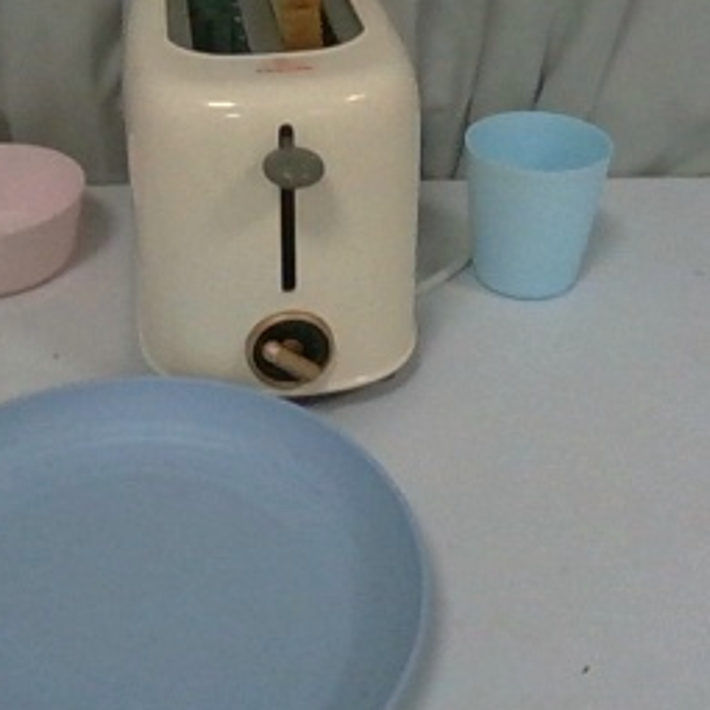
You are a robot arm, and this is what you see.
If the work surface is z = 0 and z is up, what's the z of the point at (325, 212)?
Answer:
It's 107mm up.
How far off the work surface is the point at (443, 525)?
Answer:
It's 0mm up.
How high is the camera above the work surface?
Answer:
It's 331mm up.
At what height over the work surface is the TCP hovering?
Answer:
The tips are 261mm up.
